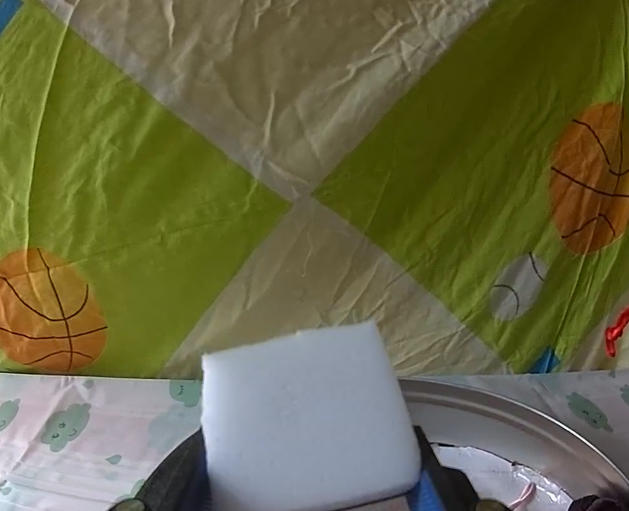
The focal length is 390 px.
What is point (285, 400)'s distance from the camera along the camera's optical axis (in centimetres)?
10.2

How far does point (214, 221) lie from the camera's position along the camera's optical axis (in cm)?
29.5

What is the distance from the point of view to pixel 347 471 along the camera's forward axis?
8.6 centimetres

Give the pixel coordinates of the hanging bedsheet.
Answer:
(257, 126)

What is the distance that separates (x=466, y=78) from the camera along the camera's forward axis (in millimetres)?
280

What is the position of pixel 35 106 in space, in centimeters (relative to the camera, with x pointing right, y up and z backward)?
(-22.3, 13.7, -24.1)

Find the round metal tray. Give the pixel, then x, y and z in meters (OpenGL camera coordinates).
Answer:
(523, 410), at (0.140, -0.096, -0.214)

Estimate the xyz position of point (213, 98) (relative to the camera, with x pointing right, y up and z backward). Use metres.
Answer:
(-0.072, 0.118, -0.262)

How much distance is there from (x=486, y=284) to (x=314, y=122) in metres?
0.21

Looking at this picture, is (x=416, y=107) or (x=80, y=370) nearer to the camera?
(x=416, y=107)

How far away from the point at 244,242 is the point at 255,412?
22.1 cm

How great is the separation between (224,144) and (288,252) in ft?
0.34

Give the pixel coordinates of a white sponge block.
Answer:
(305, 410)

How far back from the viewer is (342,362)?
0.11 m

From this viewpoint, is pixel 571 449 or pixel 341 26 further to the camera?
pixel 341 26

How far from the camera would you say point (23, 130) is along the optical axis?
0.24 metres

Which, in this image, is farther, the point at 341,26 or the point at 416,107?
the point at 416,107

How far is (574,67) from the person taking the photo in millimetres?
285

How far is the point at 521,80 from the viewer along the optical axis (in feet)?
0.95

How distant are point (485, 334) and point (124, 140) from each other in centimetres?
36.8
